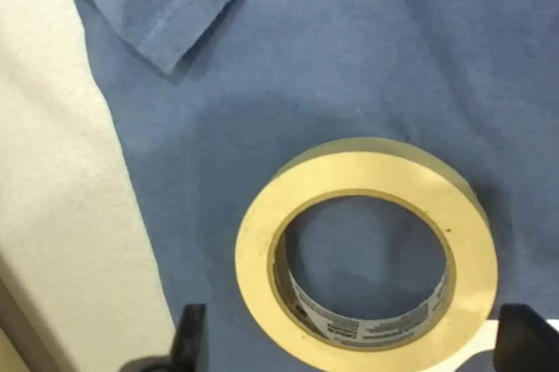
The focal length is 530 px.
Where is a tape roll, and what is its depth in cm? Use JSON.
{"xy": [377, 167], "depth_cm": 20.5}
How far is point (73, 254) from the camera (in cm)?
32.4
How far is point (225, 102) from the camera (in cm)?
25.0
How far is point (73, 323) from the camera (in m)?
0.347
